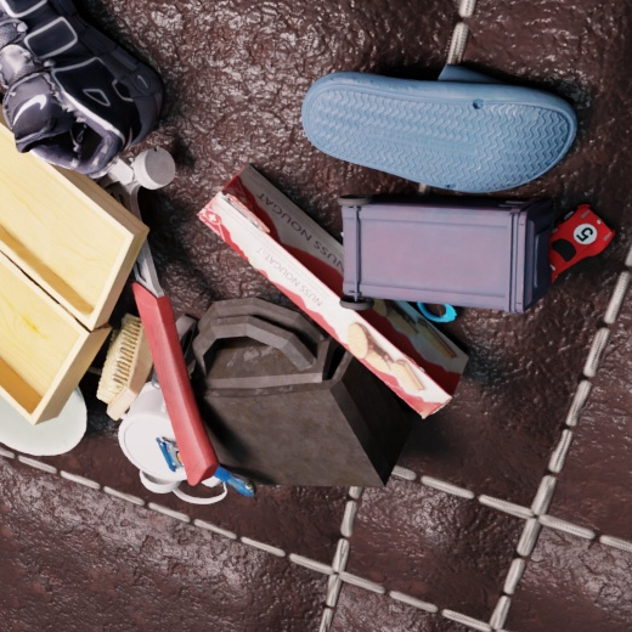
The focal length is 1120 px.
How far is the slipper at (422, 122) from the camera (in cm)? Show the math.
Opposite edges: (306, 92), (570, 150)
Real size parallel to the image plane ≈ 21.7 cm
Size in the image = √((570 − 306)² + (150 − 92)²) = 270 px
Distance from the camera = focal length × real size ÷ size in the image = 1120 × 21.7 ÷ 270 = 90.0 cm
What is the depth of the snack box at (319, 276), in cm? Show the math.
Opposite edges: (222, 188), (453, 394)
Real size parallel to the image plane ≈ 27.8 cm
Size in the image = √((453 − 222)² + (394 − 188)²) = 310 px
Distance from the camera = focal length × real size ÷ size in the image = 1120 × 27.8 ÷ 310 = 100.4 cm
